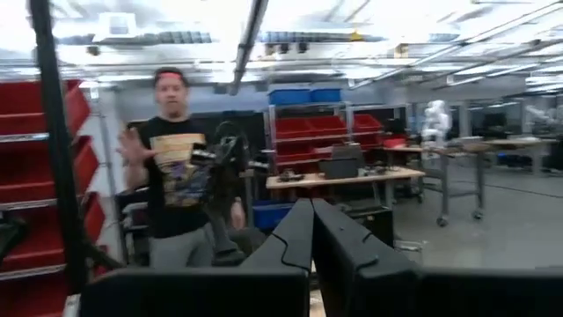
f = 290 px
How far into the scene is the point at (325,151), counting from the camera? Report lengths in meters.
4.030m
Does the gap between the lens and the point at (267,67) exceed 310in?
no
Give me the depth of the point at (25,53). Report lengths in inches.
134.5in
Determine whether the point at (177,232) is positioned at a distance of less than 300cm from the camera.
yes
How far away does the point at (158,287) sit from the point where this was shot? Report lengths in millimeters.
34mm
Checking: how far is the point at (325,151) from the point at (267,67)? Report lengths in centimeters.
214.7cm
